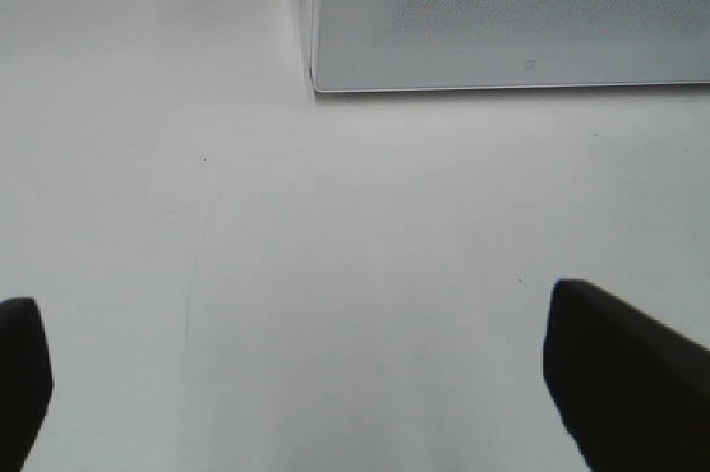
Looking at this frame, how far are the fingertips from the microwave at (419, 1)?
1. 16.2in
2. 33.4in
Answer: 1.
